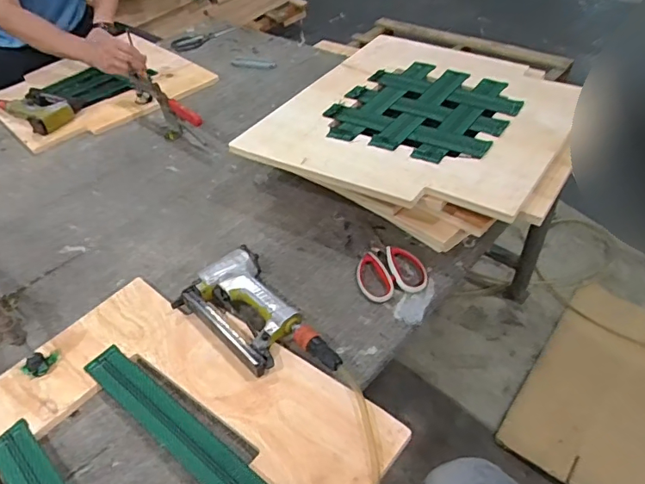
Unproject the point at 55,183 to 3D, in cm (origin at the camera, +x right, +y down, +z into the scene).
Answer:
(-54.3, -12.0, 97.7)

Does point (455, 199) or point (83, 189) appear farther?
point (83, 189)

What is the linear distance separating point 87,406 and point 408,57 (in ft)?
2.773

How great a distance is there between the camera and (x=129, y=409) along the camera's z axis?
1.955 ft

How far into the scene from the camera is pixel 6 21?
1.195 metres

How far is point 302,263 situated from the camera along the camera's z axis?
0.771 meters

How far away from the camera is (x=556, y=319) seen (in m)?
1.237

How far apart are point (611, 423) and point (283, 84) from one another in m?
1.069

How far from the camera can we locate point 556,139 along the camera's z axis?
71.4cm

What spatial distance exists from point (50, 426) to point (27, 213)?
1.591 ft

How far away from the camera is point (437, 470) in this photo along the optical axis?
0.558m

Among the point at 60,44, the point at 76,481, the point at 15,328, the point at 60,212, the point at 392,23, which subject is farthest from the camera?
the point at 392,23

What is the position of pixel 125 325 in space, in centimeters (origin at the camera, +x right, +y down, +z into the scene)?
(-28.4, 12.0, 69.1)

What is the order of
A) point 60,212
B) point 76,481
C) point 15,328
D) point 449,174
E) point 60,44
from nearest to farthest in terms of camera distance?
point 76,481 < point 15,328 < point 449,174 < point 60,212 < point 60,44

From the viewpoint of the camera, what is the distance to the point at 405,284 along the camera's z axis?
71.6 centimetres

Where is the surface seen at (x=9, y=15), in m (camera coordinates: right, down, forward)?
(-0.776, -0.560, 1.189)

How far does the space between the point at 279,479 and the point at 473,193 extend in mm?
443

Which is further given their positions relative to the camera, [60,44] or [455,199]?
[60,44]

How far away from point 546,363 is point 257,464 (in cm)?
87.7

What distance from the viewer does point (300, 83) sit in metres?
1.194

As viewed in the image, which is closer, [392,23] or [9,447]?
[9,447]

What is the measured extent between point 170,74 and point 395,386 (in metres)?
1.001

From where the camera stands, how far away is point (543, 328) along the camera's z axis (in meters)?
1.215
